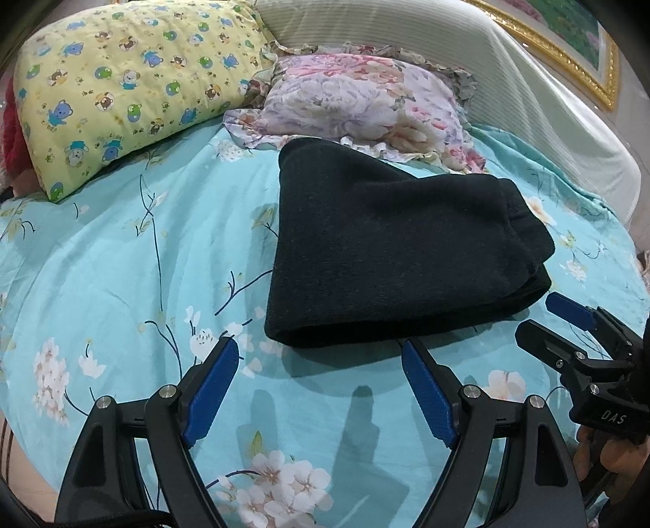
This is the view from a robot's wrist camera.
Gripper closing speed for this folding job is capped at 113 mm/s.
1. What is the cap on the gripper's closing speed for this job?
The closing speed is capped at 113 mm/s.
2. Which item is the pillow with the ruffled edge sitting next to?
The ruffled pillow is next to a yellow pillow with a cartoon print.
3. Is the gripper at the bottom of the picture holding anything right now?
No, nothing
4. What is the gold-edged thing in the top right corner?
A picture frame
5. Tell me the distance between the camera and the spot at pixel (378,483). Reply in plain English.
It's about 9.8cm away.
